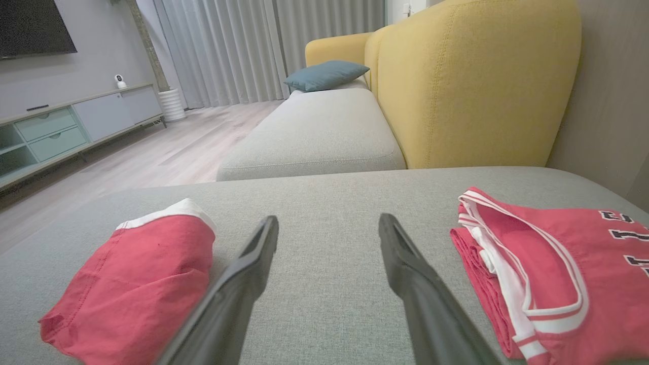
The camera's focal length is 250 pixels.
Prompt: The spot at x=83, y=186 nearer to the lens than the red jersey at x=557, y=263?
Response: Nope

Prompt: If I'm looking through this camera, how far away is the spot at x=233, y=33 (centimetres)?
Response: Estimated at 332 centimetres.

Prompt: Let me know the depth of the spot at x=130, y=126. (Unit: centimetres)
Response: Its depth is about 245 centimetres.

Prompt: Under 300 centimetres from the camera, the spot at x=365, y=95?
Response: Yep

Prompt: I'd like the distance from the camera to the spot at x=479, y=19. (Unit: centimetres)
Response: I'd say 45 centimetres.

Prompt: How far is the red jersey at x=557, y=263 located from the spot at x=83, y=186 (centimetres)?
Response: They're about 235 centimetres apart.

